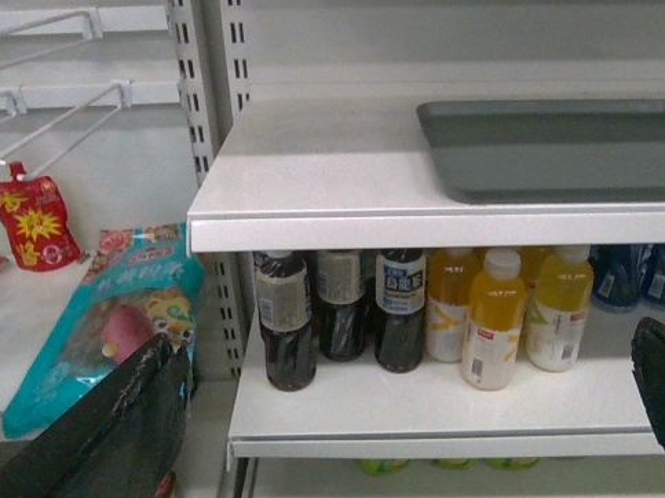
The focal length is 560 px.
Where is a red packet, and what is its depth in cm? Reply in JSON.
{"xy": [32, 224], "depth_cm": 82.1}
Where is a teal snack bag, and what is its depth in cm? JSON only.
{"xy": [109, 319], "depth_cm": 67.9}
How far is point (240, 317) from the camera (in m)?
0.98
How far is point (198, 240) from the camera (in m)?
0.49
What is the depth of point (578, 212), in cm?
48.8
